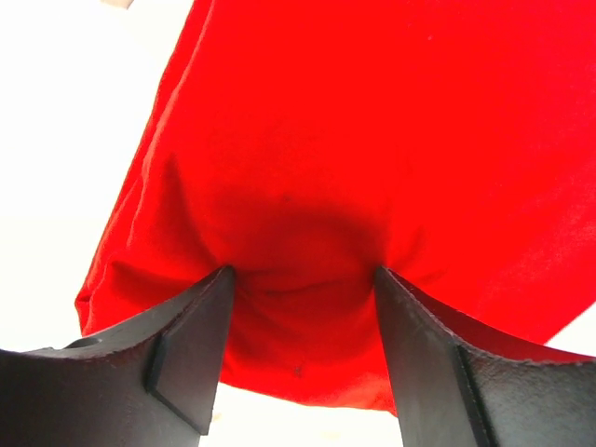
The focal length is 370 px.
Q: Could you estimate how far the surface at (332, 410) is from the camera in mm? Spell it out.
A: two hundred twenty-five millimetres
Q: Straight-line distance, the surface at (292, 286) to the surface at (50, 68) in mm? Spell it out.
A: one hundred six millimetres
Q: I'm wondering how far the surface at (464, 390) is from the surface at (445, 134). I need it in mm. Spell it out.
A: eighty-three millimetres
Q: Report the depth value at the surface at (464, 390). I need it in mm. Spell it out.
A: sixty-five millimetres
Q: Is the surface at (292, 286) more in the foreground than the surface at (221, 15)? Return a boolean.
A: false
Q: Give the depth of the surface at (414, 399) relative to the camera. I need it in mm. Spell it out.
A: ninety-five millimetres
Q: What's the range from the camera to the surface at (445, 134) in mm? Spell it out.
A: one hundred twenty millimetres
